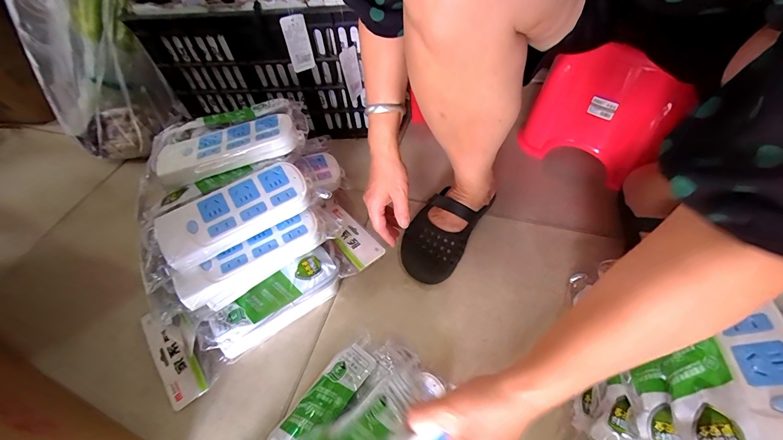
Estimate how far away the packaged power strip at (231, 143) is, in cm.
50.9
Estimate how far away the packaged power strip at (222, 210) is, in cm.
45.9
